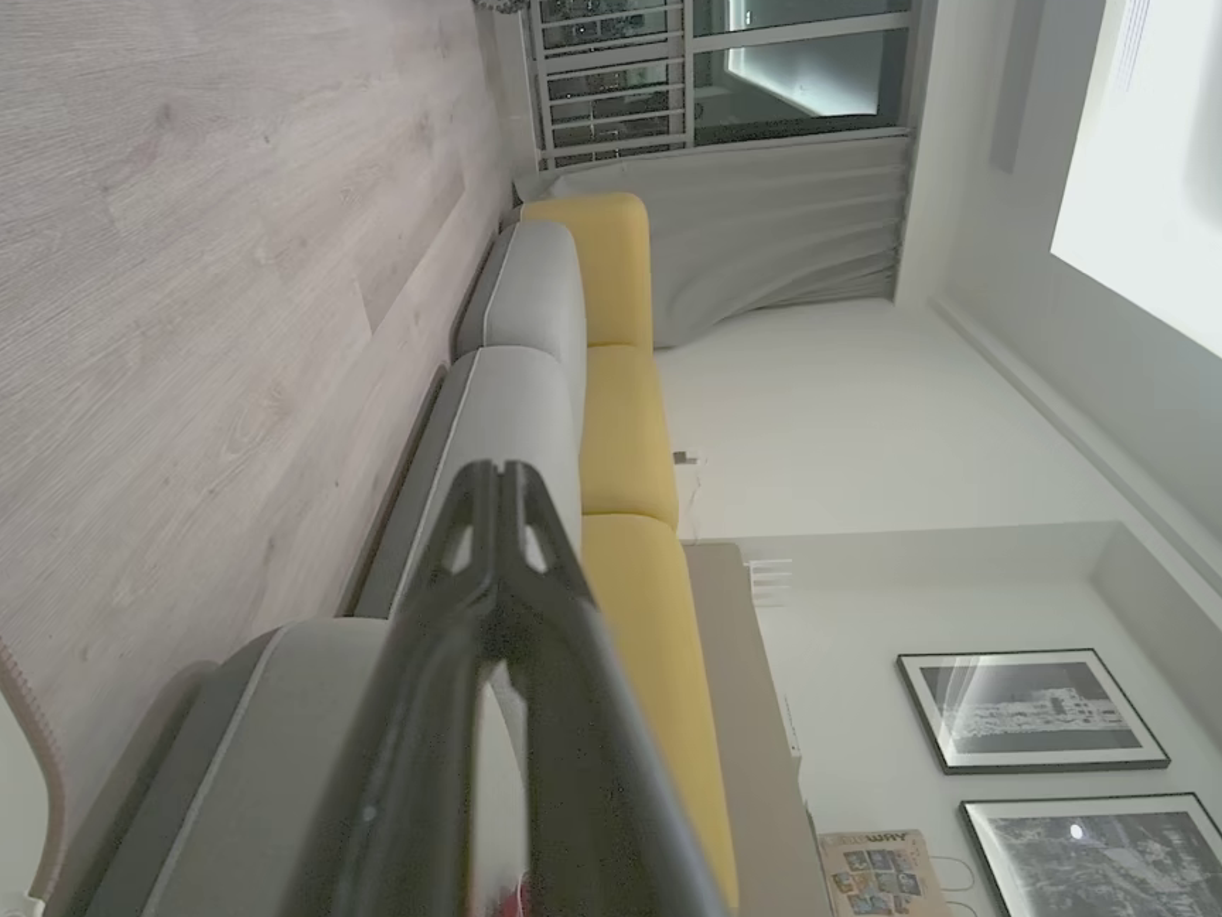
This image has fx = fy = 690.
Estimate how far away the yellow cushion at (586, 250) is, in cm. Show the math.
Actual size ≈ 67.3 cm
Edges: (584, 196), (591, 345)
Size in pixels = sqrt((591 - 584)^2 + (345 - 196)^2) = 149 px
Depth = focal length * actual size / size in pixels = 690 * 67.3 / 149 = 311.7 cm
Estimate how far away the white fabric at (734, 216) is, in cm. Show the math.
Actual size ≈ 91.7 cm
Edges: (725, 147), (747, 311)
Size in pixels = sqrt((747 - 725)^2 + (311 - 147)^2) = 165 px
Depth = focal length * actual size / size in pixels = 690 * 91.7 / 165 = 383.5 cm
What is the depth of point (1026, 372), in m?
3.199
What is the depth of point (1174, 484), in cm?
240.7
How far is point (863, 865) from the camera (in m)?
1.674
